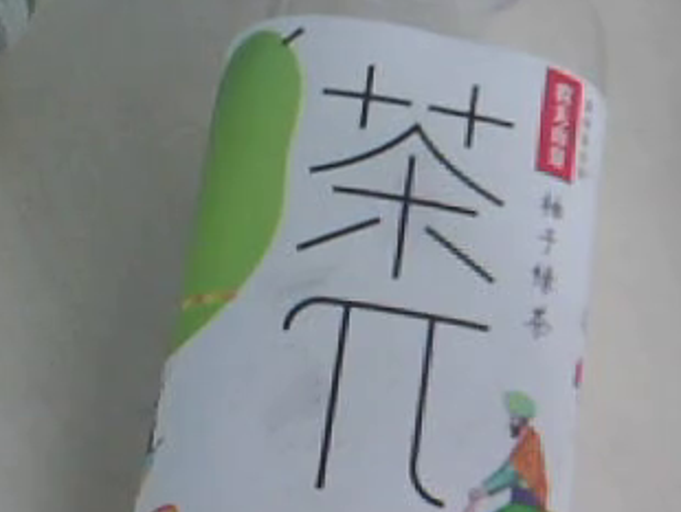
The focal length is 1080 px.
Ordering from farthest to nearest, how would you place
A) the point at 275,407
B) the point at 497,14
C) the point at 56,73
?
the point at 56,73
the point at 497,14
the point at 275,407

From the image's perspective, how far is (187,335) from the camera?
149mm

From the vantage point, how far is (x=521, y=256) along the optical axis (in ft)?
0.49

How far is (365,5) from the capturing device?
160 mm

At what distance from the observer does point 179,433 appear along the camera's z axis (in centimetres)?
14.3

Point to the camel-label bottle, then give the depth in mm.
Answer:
[385, 475], 135 mm

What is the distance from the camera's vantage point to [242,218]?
151mm

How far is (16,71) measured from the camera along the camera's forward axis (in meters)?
0.22

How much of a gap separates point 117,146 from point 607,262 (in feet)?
0.33

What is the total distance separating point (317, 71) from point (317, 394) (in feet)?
0.15

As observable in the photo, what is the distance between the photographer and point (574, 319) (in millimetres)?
153

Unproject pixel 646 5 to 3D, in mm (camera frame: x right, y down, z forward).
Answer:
(67, -55, 238)

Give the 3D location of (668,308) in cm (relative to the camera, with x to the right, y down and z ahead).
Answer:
(6.6, 1.1, 21.5)

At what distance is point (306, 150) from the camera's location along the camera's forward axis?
0.15 m

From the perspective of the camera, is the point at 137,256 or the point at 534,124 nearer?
the point at 534,124

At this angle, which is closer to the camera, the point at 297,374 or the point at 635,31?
the point at 297,374

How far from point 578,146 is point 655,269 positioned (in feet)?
0.22

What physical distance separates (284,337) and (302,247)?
0.042ft
